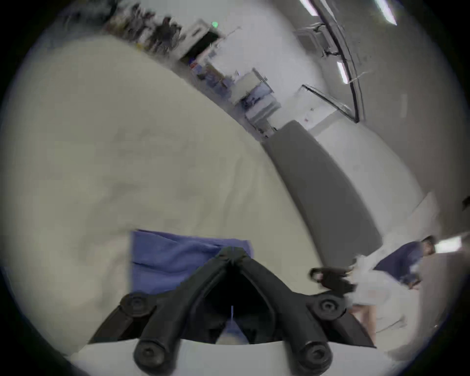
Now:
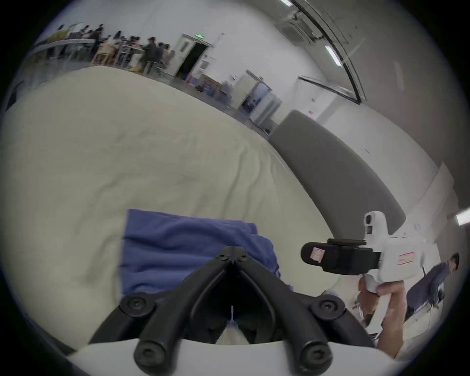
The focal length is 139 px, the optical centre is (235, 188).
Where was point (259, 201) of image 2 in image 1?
[250, 215]
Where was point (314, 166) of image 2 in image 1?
[303, 180]
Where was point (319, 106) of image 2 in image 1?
[316, 117]
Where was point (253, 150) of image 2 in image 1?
[248, 156]
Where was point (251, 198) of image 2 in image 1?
[243, 212]
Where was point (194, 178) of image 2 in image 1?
[194, 190]
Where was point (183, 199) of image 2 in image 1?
[183, 214]
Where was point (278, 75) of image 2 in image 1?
[283, 78]
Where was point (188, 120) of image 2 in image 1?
[190, 118]
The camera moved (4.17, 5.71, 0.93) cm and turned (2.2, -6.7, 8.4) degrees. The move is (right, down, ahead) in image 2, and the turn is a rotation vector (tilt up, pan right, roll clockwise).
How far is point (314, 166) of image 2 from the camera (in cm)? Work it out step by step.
In image 1: (303, 180)
Lens distortion: too large to triangulate
Estimated depth ≈ 100.9 cm
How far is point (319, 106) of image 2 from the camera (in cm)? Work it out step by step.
In image 1: (316, 117)
Lens distortion: too large to triangulate
Estimated depth ≈ 629.0 cm
